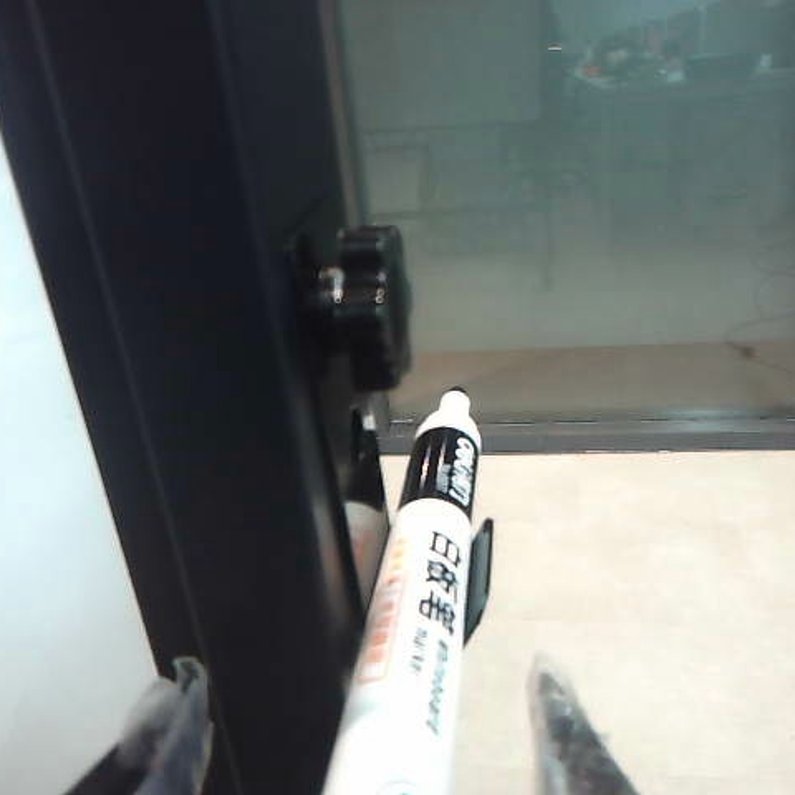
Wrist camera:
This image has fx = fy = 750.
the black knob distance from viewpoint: 9.2 centimeters
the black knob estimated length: 2.1 centimeters
